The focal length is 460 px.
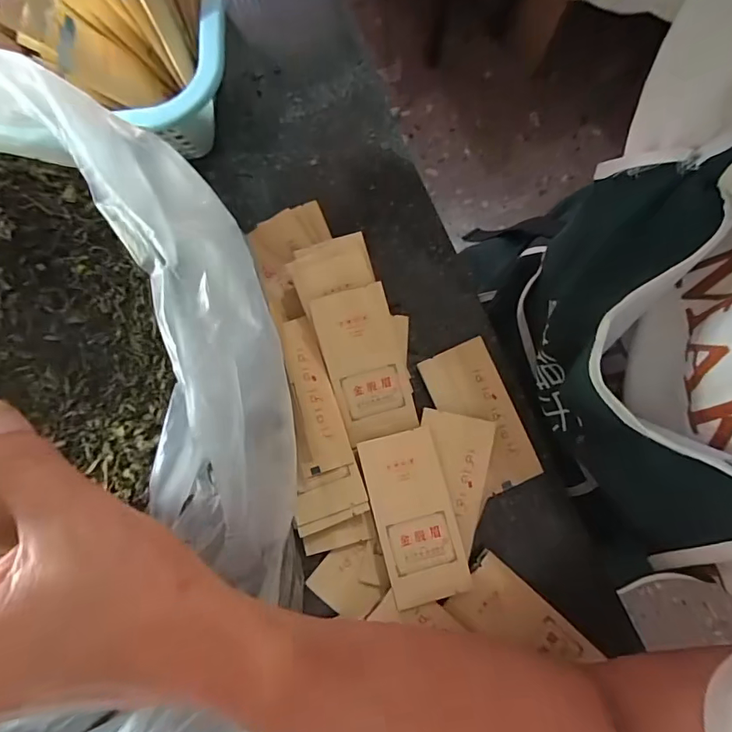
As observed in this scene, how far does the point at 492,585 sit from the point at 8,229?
35.5cm

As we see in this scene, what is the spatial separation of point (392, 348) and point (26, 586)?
0.232 m

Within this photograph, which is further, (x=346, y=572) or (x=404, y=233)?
(x=404, y=233)

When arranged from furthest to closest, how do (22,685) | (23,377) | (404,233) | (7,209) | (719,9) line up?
1. (404,233)
2. (23,377)
3. (7,209)
4. (719,9)
5. (22,685)

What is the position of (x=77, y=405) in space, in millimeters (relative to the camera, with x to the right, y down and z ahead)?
(-168, 23, 267)

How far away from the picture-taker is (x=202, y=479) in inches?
8.98

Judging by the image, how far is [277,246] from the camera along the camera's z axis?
34.9cm

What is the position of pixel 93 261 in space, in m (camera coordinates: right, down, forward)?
(-0.153, -0.059, 0.257)

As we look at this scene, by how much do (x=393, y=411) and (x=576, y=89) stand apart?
130.6cm

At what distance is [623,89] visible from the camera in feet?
3.985

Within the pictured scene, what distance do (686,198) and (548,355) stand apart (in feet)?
0.412

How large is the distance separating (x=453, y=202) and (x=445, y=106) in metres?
0.276

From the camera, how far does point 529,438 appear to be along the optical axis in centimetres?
33.5

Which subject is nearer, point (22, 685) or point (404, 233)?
point (22, 685)

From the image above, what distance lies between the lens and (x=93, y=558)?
0.151 meters

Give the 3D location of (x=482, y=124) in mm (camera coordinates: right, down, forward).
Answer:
(318, -659, 1250)

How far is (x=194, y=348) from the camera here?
198 mm

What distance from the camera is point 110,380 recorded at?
277 millimetres

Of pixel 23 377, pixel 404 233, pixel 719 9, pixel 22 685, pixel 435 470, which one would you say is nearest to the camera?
pixel 22 685

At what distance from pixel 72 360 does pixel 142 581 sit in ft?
0.560

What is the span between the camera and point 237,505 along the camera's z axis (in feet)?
0.725

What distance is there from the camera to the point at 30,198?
24.3 cm

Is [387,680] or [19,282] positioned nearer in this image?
[387,680]
